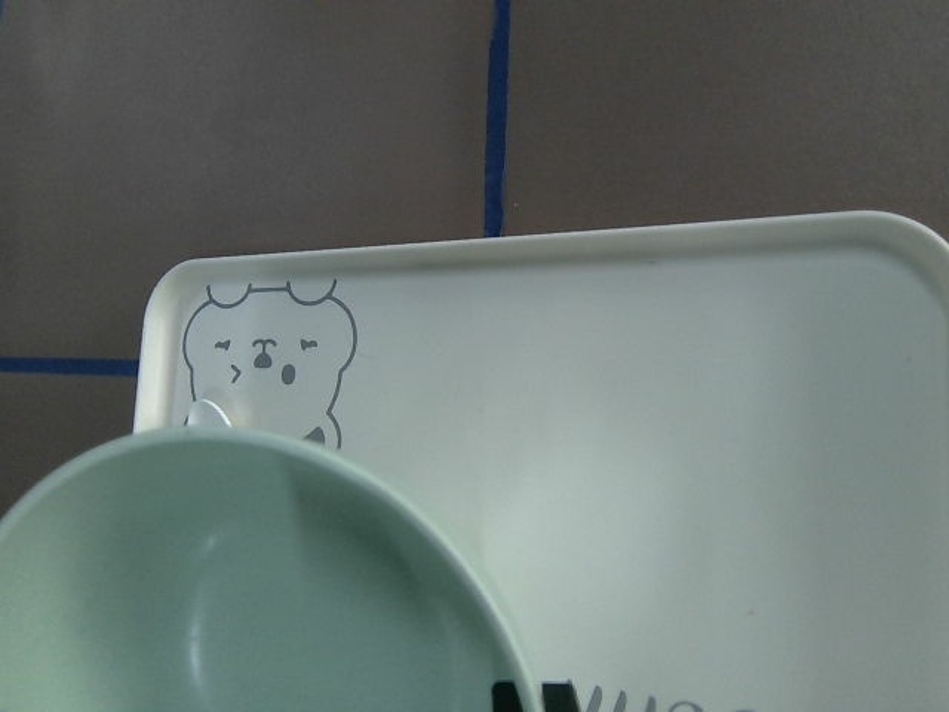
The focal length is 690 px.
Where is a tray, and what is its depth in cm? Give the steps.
Position in the image: (673, 429)
Edge pixels: (541, 236), (541, 678)
Apparent span = 678 - 236 = 442 px
Real span ≈ 18.3 cm
Distance from the camera = focal length · real span / apparent span = 690 · 18.3 / 442 = 28.6 cm
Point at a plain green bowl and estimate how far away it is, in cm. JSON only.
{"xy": [189, 567], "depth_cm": 19.1}
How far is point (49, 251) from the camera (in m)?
0.43
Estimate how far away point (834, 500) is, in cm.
24.5
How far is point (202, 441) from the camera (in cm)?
18.3
